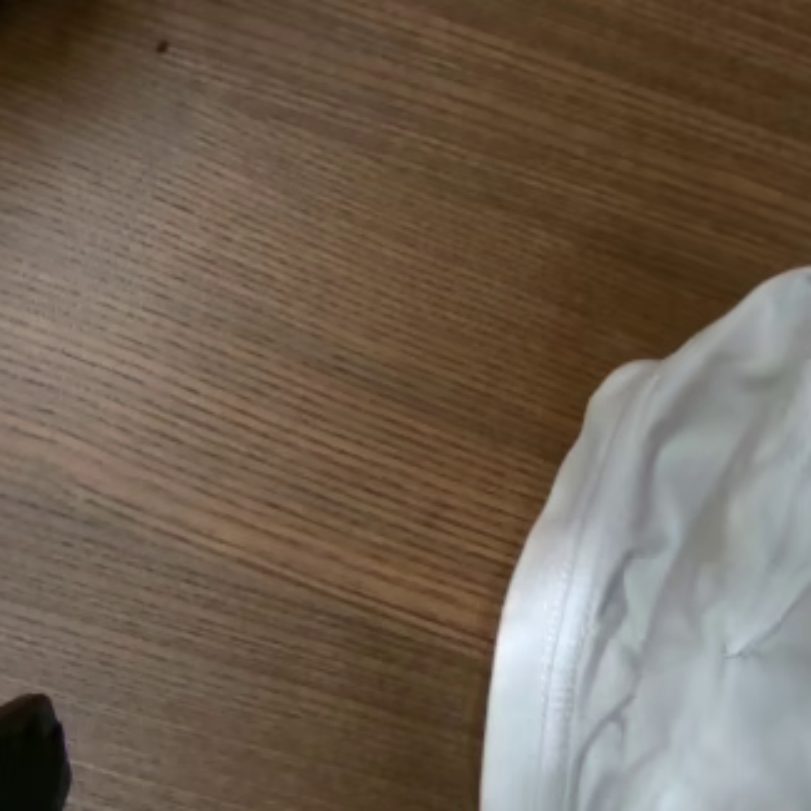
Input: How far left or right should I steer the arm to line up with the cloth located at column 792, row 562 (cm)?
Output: 7.8 cm right
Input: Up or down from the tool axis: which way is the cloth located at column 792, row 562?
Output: down
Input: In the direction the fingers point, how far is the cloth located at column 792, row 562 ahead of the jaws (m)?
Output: 0.089 m
